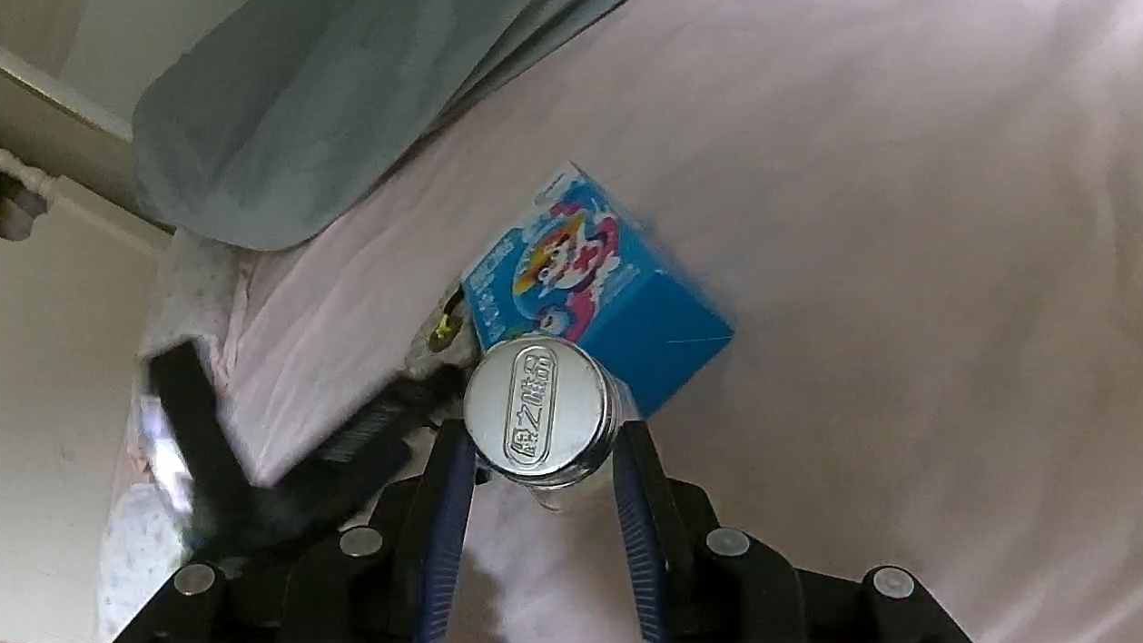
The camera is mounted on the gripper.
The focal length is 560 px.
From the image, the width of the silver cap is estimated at 1.3 inches.
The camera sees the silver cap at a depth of 4.5 inches.
